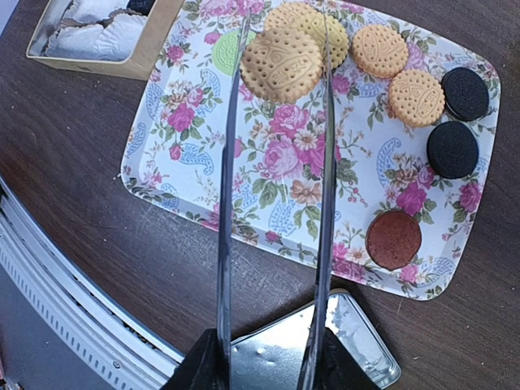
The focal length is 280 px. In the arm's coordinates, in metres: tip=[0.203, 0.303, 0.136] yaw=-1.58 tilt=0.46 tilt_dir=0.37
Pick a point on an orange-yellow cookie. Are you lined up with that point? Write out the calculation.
Orange-yellow cookie: at (282, 65)
Spot straight below the gripper: (296, 262)
Error right in the image ≈ 0.001 m
Error up in the image ≈ 0.125 m
Image right, in the arm's axes = (cos(yaw), sin(yaw)) = (cos(-1.58), sin(-1.58)) = (-0.009, -1.000)
Image up, in the arm's axes = (-sin(yaw), cos(yaw)) = (1.000, -0.009)
Move = error right × image right + error up × image up = 0.001 × (-0.009, -1.000) + 0.125 × (1.000, -0.009) = (0.125, -0.002) m
Target = tip + move = (0.203, 0.303) + (0.125, -0.002) = (0.328, 0.301) m
Length of the move = √(0.125² + (-0.002)²) = 0.125 m
Lined up (within 0.02 m)? 0.125 ≥ 0.02, so no
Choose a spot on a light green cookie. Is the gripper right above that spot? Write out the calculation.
Light green cookie: at (229, 50)
Spot straight below the gripper: (296, 262)
Error right in the image ≈ -0.050 m
Error up in the image ≈ 0.175 m
Image right, in the arm's axes = (cos(yaw), sin(yaw)) = (cos(-1.58), sin(-1.58)) = (-0.009, -1.000)
Image up, in the arm's axes = (-sin(yaw), cos(yaw)) = (1.000, -0.009)
Move = error right × image right + error up × image up = -0.050 × (-0.009, -1.000) + 0.175 × (1.000, -0.009) = (0.175, 0.048) m
Target = tip + move = (0.203, 0.303) + (0.175, 0.048) = (0.378, 0.351) m
Length of the move = √(0.175² + 0.048²) = 0.181 m
Lined up (within 0.02 m)? 0.181 ≥ 0.02, so no
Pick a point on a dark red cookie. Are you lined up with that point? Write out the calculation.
Dark red cookie: at (394, 240)
Spot straight below the gripper: (296, 262)
Error right in the image ≈ 0.074 m
Error up in the image ≈ 0.020 m
Image right, in the arm's axes = (cos(yaw), sin(yaw)) = (cos(-1.58), sin(-1.58)) = (-0.009, -1.000)
Image up, in the arm's axes = (-sin(yaw), cos(yaw)) = (1.000, -0.009)
Move = error right × image right + error up × image up = 0.074 × (-0.009, -1.000) + 0.020 × (1.000, -0.009) = (0.019, -0.074) m
Target = tip + move = (0.203, 0.303) + (0.019, -0.074) = (0.222, 0.229) m
Length of the move = √(0.019² + (-0.074)²) = 0.076 m
Lined up (within 0.02 m)? 0.076 ≥ 0.02, so no
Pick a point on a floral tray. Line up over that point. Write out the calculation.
Floral tray: at (268, 203)
Spot straight below the gripper: (296, 262)
Error right in the image ≈ -0.021 m
Error up in the image ≈ 0.048 m
Image right, in the arm's axes = (cos(yaw), sin(yaw)) = (cos(-1.58), sin(-1.58)) = (-0.009, -1.000)
Image up, in the arm's axes = (-sin(yaw), cos(yaw)) = (1.000, -0.009)
Move = error right × image right + error up × image up = -0.021 × (-0.009, -1.000) + 0.048 × (1.000, -0.009) = (0.048, 0.021) m
Target = tip + move = (0.203, 0.303) + (0.048, 0.021) = (0.251, 0.324) m
Length of the move = √(0.048² + 0.021²) = 0.052 m
Already lined up (within 0.02 m)? 0.052 ≥ 0.02, so no
